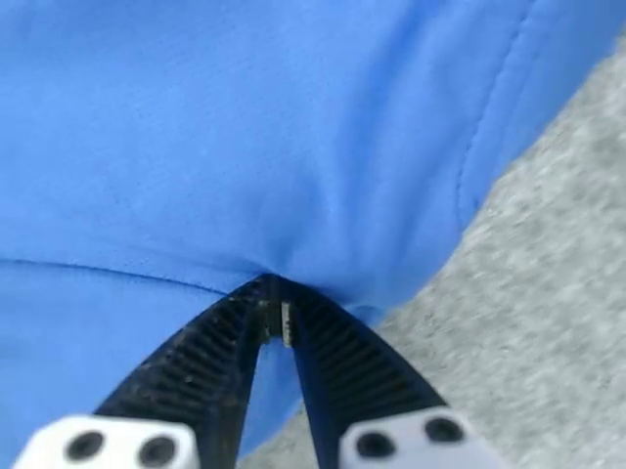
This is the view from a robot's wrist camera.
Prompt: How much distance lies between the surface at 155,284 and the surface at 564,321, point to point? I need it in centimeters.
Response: 12.1

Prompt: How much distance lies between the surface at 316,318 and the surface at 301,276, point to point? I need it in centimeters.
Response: 1.6

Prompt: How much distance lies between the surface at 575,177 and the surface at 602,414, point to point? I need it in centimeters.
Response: 9.1

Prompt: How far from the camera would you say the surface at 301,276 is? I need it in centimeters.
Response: 12.3

